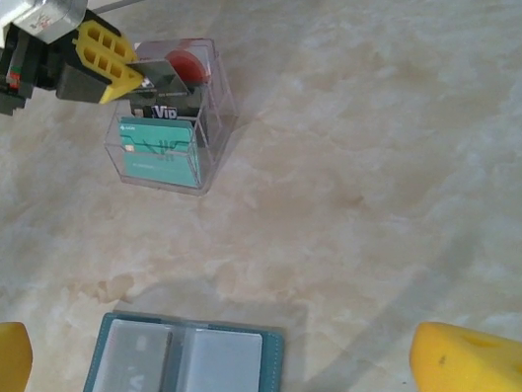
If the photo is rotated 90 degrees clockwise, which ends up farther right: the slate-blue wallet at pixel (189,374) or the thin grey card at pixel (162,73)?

The thin grey card.

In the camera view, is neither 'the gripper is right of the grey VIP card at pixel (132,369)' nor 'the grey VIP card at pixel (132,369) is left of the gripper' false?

Yes.

